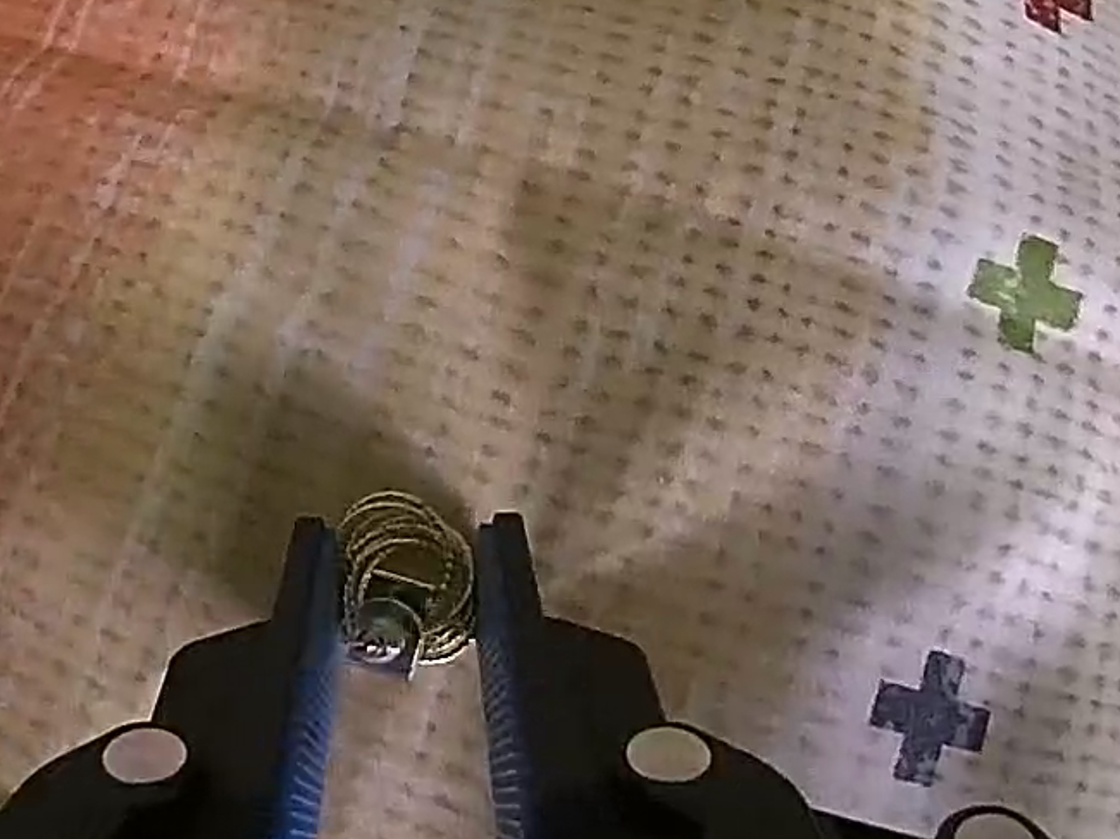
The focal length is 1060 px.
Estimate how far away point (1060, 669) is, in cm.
10.9
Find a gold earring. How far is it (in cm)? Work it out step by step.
Location: (409, 557)
Endpoints: (401, 491), (411, 676)
Size in the image = sqrt((411 - 401)**2 + (676 - 491)**2) = 185 px
Real size ~ 2.2 cm
Depth = focal length * real size / size in the image = 1060 * 2.2 / 185 = 12.6 cm
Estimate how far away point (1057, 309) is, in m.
0.12
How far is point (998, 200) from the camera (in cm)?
13.2
